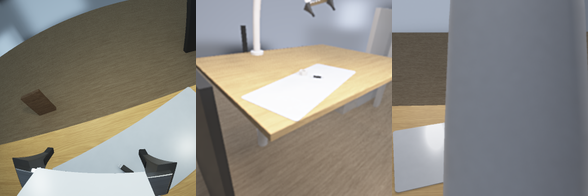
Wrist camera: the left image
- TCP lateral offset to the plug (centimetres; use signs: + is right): 6.8
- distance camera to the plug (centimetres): 35.4
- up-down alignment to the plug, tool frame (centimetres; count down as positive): 16.6
